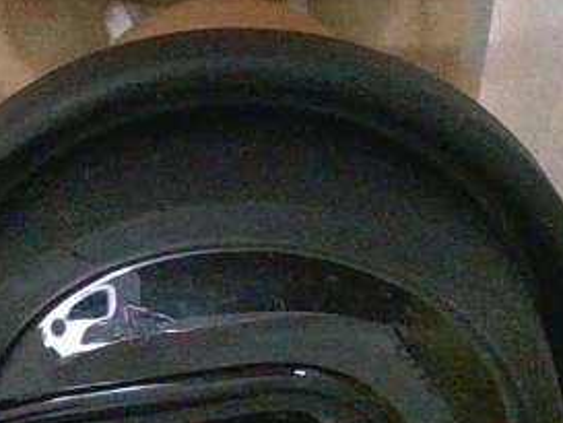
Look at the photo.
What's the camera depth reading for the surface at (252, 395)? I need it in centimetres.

7.8 centimetres

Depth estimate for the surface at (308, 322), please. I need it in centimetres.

7.6 centimetres

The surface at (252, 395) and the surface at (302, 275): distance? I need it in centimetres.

1.3 centimetres

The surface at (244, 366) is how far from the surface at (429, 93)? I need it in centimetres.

3.4 centimetres

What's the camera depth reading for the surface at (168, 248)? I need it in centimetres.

7.5 centimetres

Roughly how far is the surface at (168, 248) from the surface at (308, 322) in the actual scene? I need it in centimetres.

1.5 centimetres

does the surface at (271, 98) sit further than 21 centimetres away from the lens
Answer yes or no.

no

